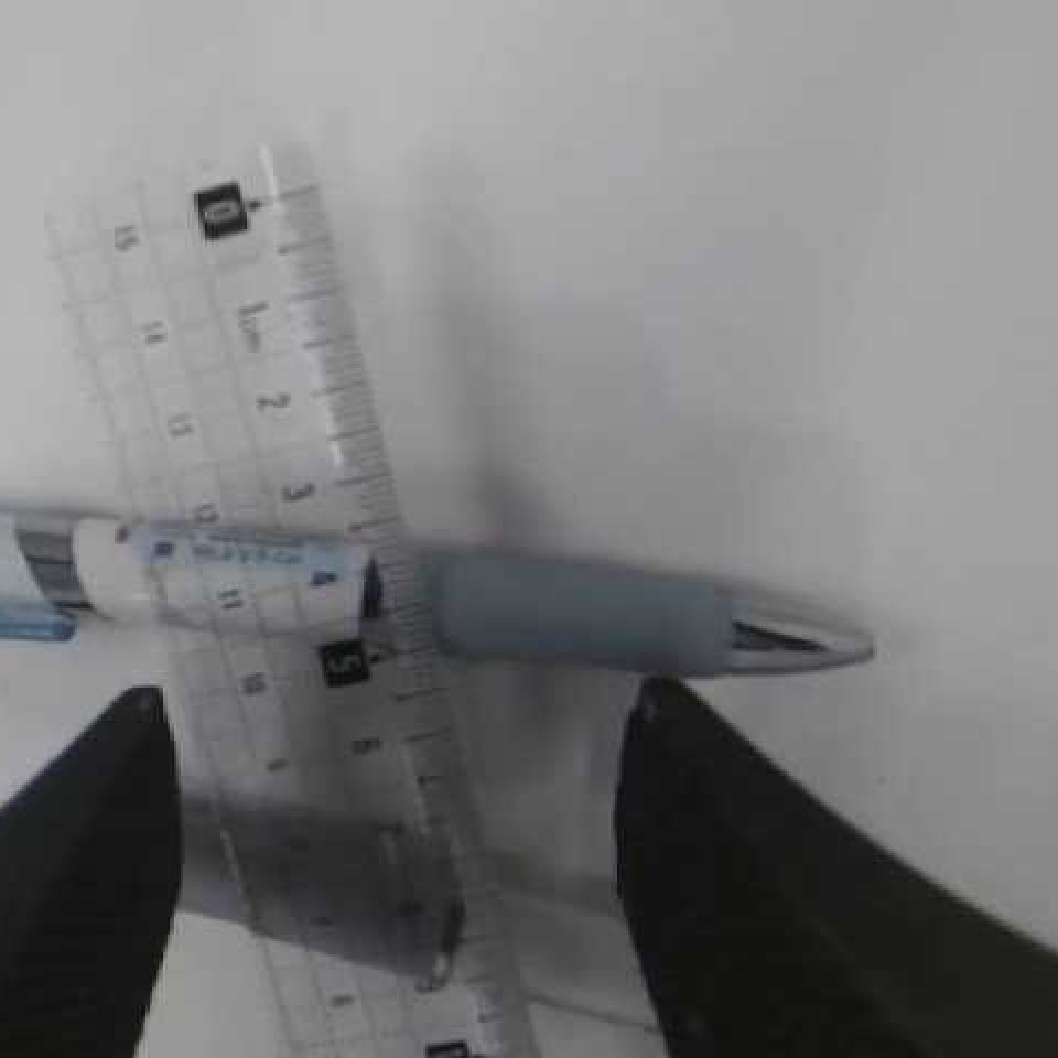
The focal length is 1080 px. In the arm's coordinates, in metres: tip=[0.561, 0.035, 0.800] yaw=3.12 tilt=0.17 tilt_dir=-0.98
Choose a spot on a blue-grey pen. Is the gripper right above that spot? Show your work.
Blue-grey pen: at (563, 607)
Spot straight below the gripper: (392, 703)
Error right in the picture ≈ 0.019 m
Error up in the picture ≈ 0.013 m
Picture right, in the arm's axes = (cos(yaw), sin(yaw)) = (cos(3.12), sin(3.12)) = (-1.000, 0.022)
Picture up, in the arm's axes = (-sin(yaw), cos(yaw)) = (-0.022, -1.000)
Move = error right × picture right + error up × picture up = 0.019 × (-1.000, 0.022) + 0.013 × (-0.022, -1.000) = (-0.019, -0.013) m
Goal = tip + move = (0.561, 0.035) + (-0.019, -0.013) = (0.542, 0.022) m
Length of the move = √((-0.019)² + (-0.013)²) = 0.023 m
Lined up (within 0.02 m)? 0.023 ≥ 0.02, so no
